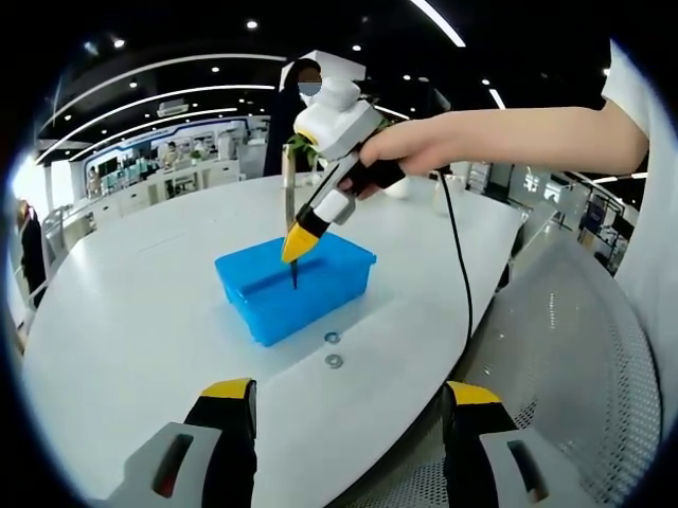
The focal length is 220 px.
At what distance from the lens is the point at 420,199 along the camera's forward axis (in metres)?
0.83

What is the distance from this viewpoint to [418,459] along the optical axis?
0.419 feet

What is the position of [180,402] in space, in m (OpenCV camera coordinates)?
(-0.158, 0.120, 0.136)

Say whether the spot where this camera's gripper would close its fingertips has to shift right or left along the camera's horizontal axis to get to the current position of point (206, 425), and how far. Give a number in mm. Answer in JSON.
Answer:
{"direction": "left", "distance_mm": 57}

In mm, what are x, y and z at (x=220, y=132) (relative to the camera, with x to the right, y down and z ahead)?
(-2808, -3058, 3514)

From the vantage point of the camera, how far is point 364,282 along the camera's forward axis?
28.8cm

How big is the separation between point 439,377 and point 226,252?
39.1 cm

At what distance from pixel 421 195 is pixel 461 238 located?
462 mm

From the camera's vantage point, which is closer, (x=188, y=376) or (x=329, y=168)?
(x=188, y=376)

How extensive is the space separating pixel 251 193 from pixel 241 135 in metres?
4.51

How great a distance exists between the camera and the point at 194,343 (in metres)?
0.20

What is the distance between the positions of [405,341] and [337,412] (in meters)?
0.11

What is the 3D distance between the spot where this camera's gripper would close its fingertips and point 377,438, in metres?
0.08

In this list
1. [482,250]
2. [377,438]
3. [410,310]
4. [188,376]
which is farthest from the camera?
[482,250]

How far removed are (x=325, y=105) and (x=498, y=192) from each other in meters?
5.38

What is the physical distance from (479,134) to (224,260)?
0.31 meters

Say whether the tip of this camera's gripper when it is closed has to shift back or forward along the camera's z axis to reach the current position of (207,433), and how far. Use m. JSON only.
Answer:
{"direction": "back", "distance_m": 0.065}

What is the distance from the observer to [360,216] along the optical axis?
571mm

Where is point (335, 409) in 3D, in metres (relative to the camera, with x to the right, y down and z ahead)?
(-0.013, 0.114, 0.164)

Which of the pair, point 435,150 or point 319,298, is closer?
point 435,150

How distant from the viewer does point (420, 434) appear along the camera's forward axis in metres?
0.15

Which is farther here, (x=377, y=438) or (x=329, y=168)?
(x=329, y=168)

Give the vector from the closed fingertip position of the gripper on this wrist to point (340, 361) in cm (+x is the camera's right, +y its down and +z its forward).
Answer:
(-1.4, 2.7, 9.3)

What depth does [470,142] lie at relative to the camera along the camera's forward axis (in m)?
0.16

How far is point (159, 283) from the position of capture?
0.27 m

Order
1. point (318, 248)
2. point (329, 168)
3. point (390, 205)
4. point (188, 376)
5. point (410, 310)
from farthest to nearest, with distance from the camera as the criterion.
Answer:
point (390, 205) → point (318, 248) → point (410, 310) → point (329, 168) → point (188, 376)

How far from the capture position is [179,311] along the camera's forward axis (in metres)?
0.23
